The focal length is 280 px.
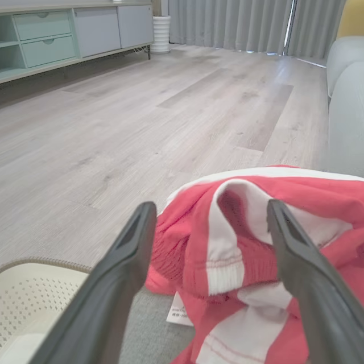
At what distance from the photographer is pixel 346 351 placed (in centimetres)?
5.1

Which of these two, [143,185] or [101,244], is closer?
[101,244]

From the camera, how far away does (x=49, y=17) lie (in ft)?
5.894

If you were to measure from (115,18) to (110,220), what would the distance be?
2.031 meters

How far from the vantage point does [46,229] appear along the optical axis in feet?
2.788

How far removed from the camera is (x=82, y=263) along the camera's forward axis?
74.8 cm

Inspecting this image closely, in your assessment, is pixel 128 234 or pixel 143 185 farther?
pixel 143 185

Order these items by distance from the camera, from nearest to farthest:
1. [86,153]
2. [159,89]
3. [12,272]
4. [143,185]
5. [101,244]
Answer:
[12,272] → [101,244] → [143,185] → [86,153] → [159,89]

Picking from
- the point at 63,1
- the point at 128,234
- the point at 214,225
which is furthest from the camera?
the point at 63,1

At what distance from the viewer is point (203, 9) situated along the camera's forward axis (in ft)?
11.268

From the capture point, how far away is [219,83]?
7.098 ft

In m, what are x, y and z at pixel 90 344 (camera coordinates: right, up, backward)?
(-0.019, -0.034, -0.059)

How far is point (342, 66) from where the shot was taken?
55.96 inches

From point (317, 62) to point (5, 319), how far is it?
11.412ft

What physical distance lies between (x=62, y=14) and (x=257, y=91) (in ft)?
4.582

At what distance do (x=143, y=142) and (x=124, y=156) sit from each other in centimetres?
13.9

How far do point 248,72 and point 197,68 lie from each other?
0.475 m

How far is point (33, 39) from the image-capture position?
5.726 ft

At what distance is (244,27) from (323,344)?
12.654 ft

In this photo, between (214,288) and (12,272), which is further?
(12,272)

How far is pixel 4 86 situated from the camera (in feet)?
6.793

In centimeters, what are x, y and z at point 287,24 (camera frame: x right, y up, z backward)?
(121.9, 182.7, -310.1)

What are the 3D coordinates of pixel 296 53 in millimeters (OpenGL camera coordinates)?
(1374, 1552, -3213)
